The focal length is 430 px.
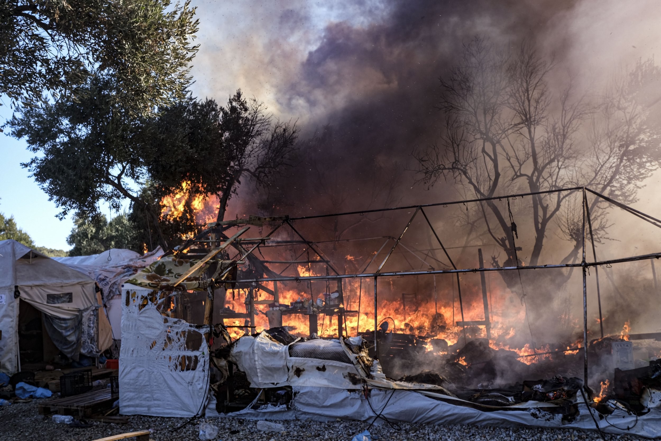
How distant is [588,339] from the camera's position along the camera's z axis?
18.2m

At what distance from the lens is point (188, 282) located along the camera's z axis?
31.7 feet

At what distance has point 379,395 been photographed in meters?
8.57

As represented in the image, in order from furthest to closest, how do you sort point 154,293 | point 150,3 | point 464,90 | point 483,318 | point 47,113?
point 464,90 > point 483,318 > point 47,113 > point 150,3 > point 154,293

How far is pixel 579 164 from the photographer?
72.0 ft

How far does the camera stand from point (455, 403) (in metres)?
8.28

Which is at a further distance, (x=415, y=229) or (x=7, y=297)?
(x=415, y=229)

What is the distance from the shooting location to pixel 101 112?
53.4ft

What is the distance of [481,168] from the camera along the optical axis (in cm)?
2408

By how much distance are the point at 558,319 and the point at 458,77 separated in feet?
47.5

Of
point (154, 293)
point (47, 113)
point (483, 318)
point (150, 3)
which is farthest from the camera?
point (483, 318)

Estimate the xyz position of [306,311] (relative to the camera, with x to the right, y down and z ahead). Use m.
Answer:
(-0.80, 3.06, 14.58)

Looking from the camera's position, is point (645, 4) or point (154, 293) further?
point (645, 4)

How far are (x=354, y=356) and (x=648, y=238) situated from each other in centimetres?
1954

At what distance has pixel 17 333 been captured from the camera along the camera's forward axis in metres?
13.5

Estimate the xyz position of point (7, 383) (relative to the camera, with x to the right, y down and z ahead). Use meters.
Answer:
(-9.46, 4.77, 12.70)

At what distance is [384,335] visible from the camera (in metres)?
13.6

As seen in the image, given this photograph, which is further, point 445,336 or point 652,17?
point 652,17

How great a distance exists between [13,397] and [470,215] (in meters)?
22.5

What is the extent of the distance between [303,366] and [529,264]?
59.0 feet

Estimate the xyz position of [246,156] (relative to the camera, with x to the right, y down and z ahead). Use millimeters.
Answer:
(-4825, -3704, 25016)

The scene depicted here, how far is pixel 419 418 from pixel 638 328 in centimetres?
1557

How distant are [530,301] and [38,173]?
73.7 ft
